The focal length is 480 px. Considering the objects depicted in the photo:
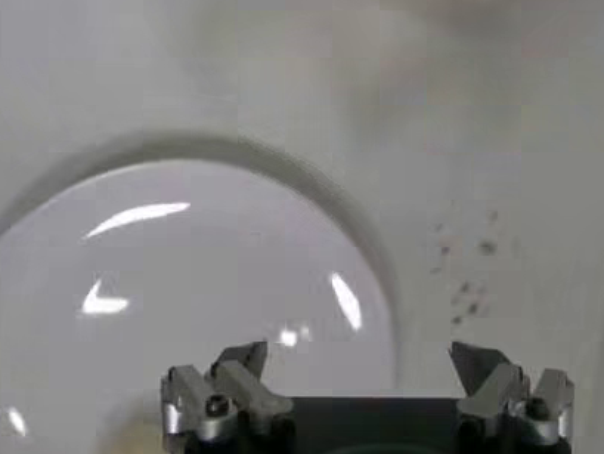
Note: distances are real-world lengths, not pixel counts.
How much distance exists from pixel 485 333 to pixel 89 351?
33.5 centimetres

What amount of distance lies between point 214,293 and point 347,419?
0.25 meters

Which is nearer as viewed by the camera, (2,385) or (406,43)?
(2,385)

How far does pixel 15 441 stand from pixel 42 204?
172mm

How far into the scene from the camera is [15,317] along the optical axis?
13.91 inches

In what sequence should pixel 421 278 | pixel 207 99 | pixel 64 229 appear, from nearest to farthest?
pixel 64 229 < pixel 207 99 < pixel 421 278

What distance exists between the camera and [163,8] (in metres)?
0.37

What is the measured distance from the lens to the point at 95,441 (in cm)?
37.3

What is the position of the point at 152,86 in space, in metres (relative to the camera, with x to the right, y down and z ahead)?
(-0.112, -0.105, 0.375)

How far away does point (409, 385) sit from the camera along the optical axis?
0.43 metres

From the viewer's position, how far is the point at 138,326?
37.6cm

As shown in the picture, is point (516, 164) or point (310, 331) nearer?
point (310, 331)

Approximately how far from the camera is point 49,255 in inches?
13.90

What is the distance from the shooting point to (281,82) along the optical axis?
0.39 m

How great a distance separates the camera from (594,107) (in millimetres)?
445

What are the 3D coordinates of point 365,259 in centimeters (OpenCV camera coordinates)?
(5.5, 2.8, 41.2)

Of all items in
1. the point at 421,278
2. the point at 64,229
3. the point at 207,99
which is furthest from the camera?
the point at 421,278

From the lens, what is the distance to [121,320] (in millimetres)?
373

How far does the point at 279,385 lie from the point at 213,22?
0.29 m

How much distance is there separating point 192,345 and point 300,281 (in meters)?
0.10

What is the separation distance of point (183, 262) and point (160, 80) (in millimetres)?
139

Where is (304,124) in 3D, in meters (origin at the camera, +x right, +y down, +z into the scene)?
(0.003, -0.083, 0.397)

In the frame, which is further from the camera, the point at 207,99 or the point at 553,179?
the point at 553,179
